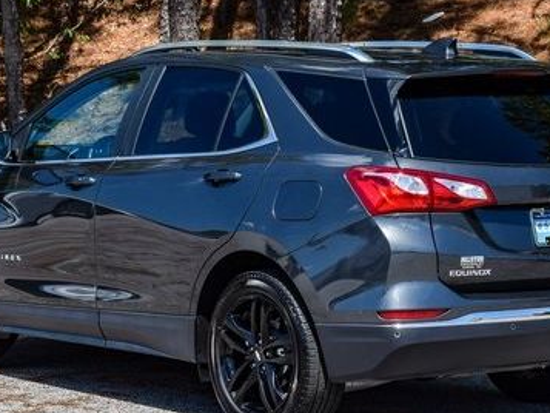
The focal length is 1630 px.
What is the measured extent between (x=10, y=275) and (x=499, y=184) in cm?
321

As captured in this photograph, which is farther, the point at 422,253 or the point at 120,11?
the point at 120,11

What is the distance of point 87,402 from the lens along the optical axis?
8.80 metres

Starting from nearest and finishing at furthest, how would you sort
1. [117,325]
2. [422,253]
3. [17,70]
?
[422,253], [117,325], [17,70]

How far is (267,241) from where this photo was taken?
7.53 metres

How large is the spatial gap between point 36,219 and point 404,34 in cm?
1652

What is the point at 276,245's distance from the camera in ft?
24.6

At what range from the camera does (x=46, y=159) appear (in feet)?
30.3

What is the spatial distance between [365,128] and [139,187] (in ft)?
4.80

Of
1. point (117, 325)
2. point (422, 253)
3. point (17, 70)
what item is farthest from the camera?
point (17, 70)

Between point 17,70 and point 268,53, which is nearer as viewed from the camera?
point 268,53

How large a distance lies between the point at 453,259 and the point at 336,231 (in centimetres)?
54

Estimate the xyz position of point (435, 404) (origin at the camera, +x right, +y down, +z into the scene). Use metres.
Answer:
(0.86, 1.07, 8.76)

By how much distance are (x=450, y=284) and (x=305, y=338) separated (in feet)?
2.35

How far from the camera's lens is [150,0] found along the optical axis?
28.1 meters

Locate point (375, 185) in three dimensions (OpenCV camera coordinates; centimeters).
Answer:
(44, -9, 720)

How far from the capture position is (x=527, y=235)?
7.36 metres

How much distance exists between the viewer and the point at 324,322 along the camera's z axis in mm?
7330

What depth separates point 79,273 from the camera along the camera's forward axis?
873cm

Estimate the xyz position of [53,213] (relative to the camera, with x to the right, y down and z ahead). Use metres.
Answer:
(-1.21, 0.04, 8.91)

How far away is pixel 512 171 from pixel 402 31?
59.3 feet

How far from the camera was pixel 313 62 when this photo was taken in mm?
7943

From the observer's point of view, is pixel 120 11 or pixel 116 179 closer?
pixel 116 179
